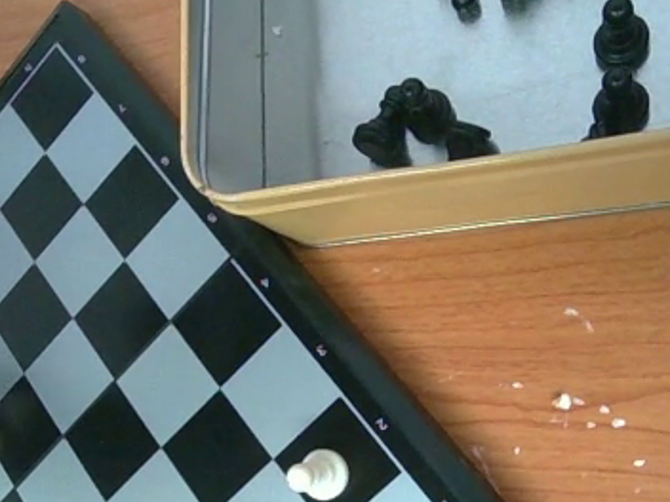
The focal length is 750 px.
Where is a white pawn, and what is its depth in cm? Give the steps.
Location: (320, 476)
Edges: (317, 451), (317, 499)
Span in pixels = 499 - 451 = 48 px
Real span ≈ 1.5 cm
Distance = focal length × real span / span in pixels = 750 × 1.5 / 48 = 23.4 cm
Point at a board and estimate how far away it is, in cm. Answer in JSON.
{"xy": [157, 347], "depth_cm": 26.9}
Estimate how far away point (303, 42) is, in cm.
27.1
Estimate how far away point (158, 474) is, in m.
0.264
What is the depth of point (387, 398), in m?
0.234
